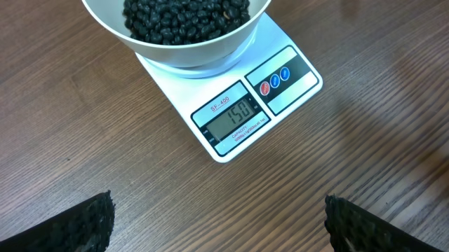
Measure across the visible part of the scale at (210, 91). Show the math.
True size ≈ 15.0 cm
Opposite edges: (178, 111), (282, 30)
Size in pixels = √((282 - 178)² + (111 - 30)²) = 132 px
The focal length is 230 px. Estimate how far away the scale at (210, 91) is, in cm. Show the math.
Depth = focal length × true size / size in pixels = 230 × 15.0 / 132 = 26.1 cm
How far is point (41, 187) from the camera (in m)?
0.24
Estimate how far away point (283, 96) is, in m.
0.25
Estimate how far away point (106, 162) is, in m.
0.25
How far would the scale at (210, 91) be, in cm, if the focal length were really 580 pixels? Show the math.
Depth = focal length × true size / size in pixels = 580 × 15.0 / 132 = 65.9 cm
